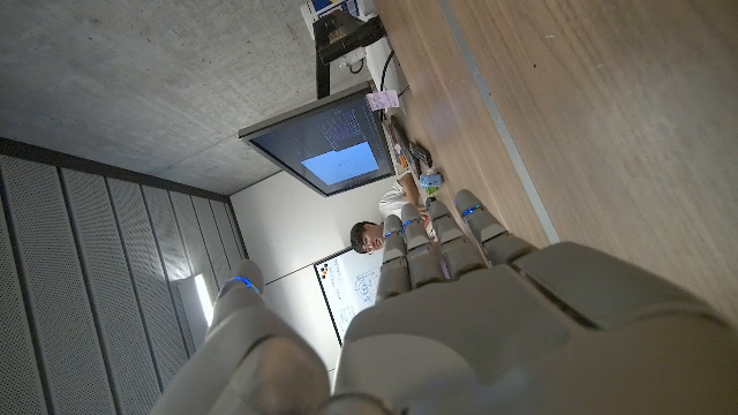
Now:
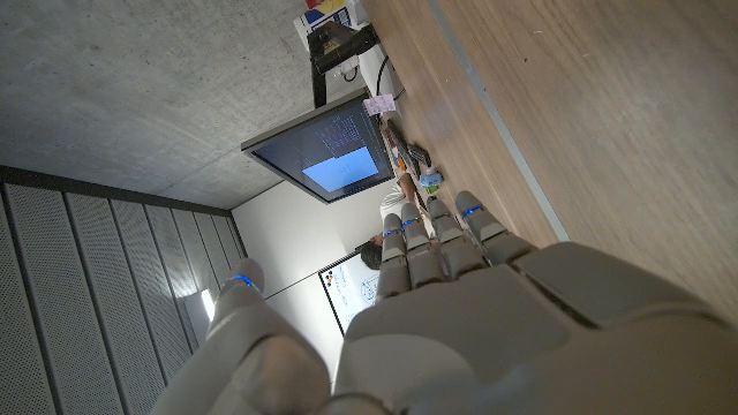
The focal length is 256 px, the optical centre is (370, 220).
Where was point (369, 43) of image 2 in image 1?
[376, 35]
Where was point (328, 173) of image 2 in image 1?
[327, 166]
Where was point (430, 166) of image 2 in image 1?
[431, 166]
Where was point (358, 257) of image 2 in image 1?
[353, 251]
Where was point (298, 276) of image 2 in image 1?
[293, 266]
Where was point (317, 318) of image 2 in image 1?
[310, 310]
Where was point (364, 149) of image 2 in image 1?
[365, 144]
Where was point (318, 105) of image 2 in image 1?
[322, 96]
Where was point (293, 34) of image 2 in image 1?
[299, 20]
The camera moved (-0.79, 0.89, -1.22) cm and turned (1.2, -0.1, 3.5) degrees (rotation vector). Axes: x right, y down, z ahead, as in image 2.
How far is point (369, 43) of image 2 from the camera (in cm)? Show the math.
Same point in image 1: (376, 35)
Lens distortion: small, but non-square pixels can throw off triangulation
Depth ≈ 67.7 cm
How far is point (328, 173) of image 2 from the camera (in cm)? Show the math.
Same point in image 1: (327, 166)
Lens distortion: small
With the camera's turn undone = (327, 166) rotated by (-1.2, 0.1, -3.5) degrees = (325, 174)
Disparity in x = 325 − 328 = -3 px, too small to triangulate
Depth ≈ 97.2 cm
